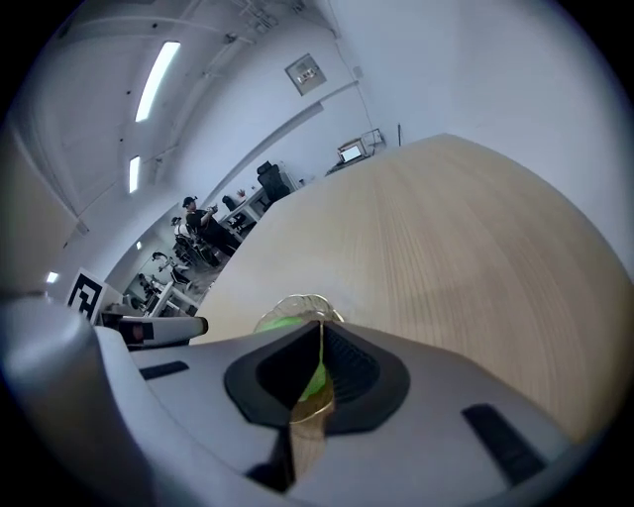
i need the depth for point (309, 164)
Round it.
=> About 2.69 m.
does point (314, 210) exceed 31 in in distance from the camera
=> No.
